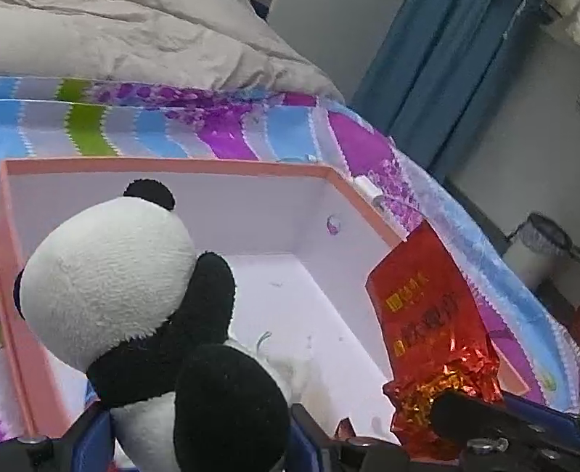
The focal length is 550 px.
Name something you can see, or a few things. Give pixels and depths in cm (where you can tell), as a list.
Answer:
- black-and-white plush panda (156, 333): 13.9 cm
- open salmon-pink cardboard box (26, 370)

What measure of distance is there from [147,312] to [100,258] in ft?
0.063

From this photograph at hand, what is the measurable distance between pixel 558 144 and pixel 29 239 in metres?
2.209

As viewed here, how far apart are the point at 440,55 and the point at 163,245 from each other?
2.379m

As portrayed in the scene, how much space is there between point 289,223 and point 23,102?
0.346 metres

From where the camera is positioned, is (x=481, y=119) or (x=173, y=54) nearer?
(x=173, y=54)

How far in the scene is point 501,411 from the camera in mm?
181

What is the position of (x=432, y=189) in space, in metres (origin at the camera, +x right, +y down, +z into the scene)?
(0.221, -0.073, 0.823)

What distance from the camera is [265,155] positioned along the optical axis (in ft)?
2.611

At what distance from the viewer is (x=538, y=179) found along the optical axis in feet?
7.225

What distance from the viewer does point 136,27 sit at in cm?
83.9

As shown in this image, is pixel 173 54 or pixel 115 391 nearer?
pixel 115 391

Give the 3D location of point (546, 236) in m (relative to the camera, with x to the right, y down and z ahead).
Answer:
(1.031, -0.020, 2.004)

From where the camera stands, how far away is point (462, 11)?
2.170m

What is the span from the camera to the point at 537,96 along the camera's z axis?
2144 millimetres

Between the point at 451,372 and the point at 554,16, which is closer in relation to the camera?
the point at 451,372

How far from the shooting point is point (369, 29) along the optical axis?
2.334m

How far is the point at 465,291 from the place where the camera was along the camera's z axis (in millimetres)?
221
